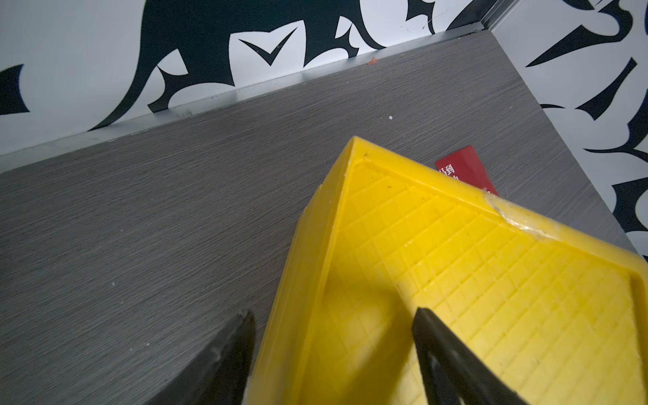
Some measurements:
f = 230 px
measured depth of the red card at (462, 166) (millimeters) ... 419
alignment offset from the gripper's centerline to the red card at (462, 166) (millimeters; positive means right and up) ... [245, -57]
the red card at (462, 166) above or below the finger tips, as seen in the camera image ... above
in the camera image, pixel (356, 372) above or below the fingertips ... below
